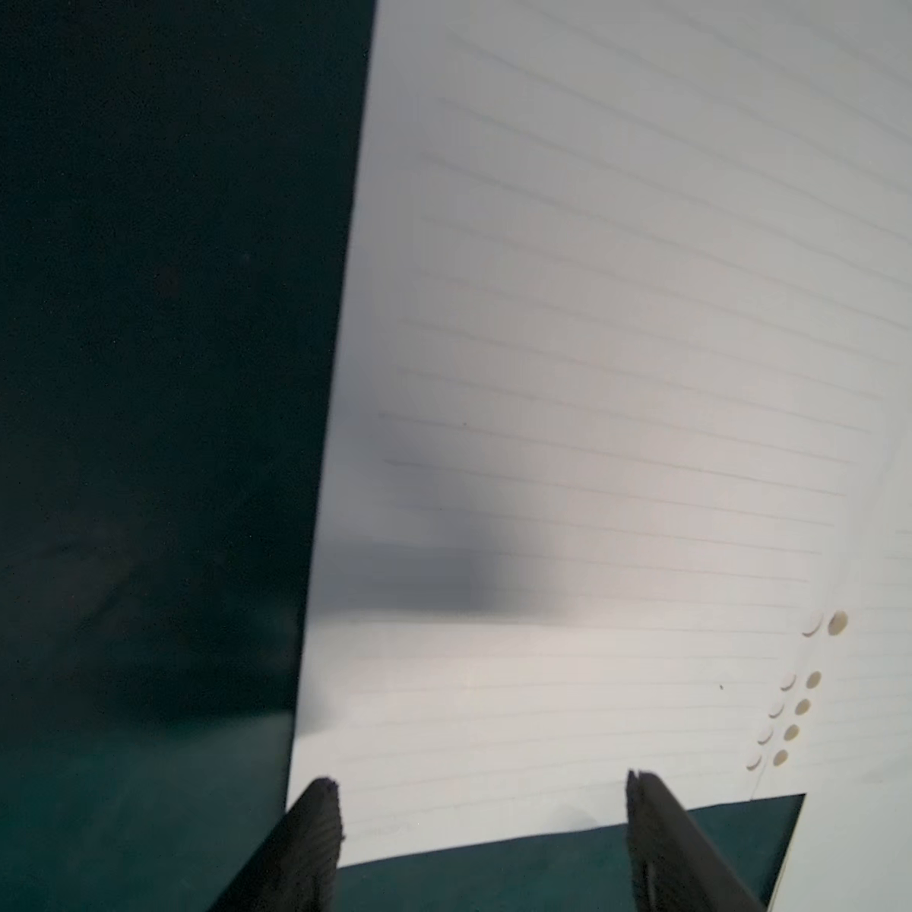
> Is the page @ x=634, y=395 on the left or right of the gripper as seen in the photo? Return JSON.
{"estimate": "right"}
> Estimate how far from the lens the page @ x=634, y=395 is. (Unit: cm) No need to be exact. Return JSON.
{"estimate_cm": 11}
> In the wrist cam view, is the page @ x=634, y=395 up or down from where the gripper points, and by how much (cm)? No need to be exact. Return JSON. Count up as positive.
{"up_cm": 5}
